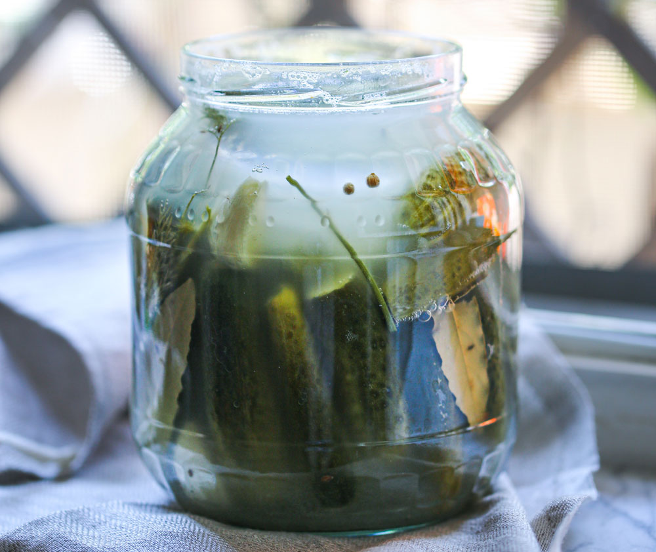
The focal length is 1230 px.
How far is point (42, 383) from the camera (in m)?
0.571
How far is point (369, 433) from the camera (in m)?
0.420
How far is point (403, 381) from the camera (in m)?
0.420
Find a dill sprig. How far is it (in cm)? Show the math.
Position in the image: (353, 257)
Edge pixels: (288, 174), (395, 330)
Apparent span = √((395 − 288)² + (330 − 174)²) = 189 px
Physical span ≈ 6.4 cm
Depth = focal length × physical span ÷ apparent span = 1230 × 6.4 ÷ 189 = 41.7 cm
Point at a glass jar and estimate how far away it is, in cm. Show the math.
Position in the image: (324, 283)
Edge pixels: (320, 27), (328, 531)
Apparent span = √((328 − 320)² + (531 − 27)²) = 504 px
Physical span ≈ 17.4 cm
Depth = focal length × physical span ÷ apparent span = 1230 × 17.4 ÷ 504 = 42.5 cm
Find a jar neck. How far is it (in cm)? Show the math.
Position in the image: (326, 78)
Edge pixels: (182, 71), (460, 69)
Apparent span = √((460 − 182)² + (71 − 69)²) = 278 px
Physical span ≈ 9.8 cm
Depth = focal length × physical span ÷ apparent span = 1230 × 9.8 ÷ 278 = 43.4 cm
